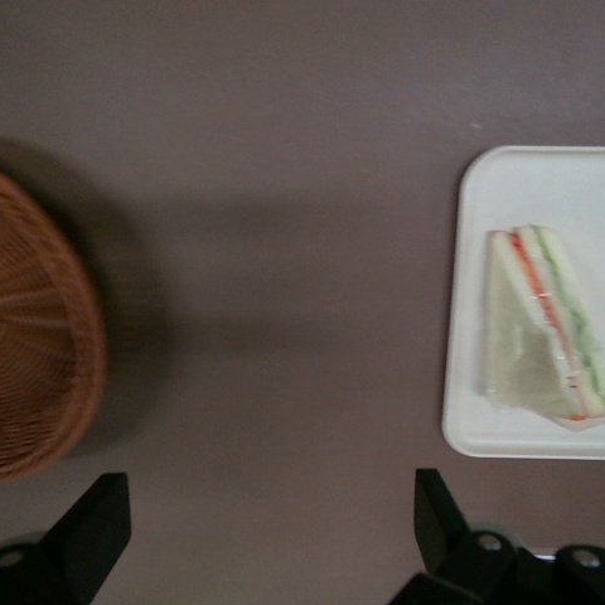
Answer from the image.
Starting at the middle of the photo, does the path to the sandwich head away from or towards the right border?
towards
If the robot turned its wrist camera as little as possible so that the sandwich just slipped out of view, would it turn left or right?
left
